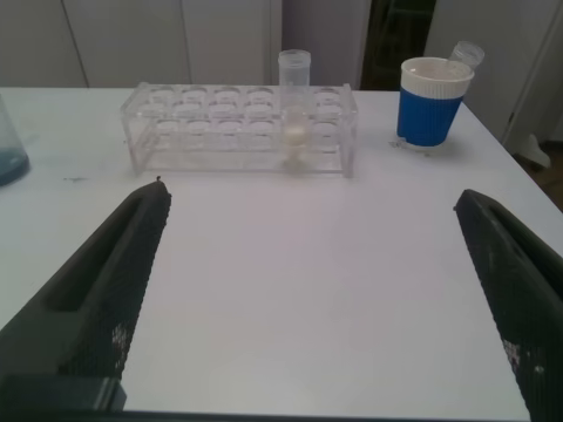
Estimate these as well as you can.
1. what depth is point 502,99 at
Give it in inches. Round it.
59
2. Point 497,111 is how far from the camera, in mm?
1532
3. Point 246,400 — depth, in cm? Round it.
23
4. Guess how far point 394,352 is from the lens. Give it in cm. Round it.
25
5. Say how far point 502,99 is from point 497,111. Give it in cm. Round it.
5
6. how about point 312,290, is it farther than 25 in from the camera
no
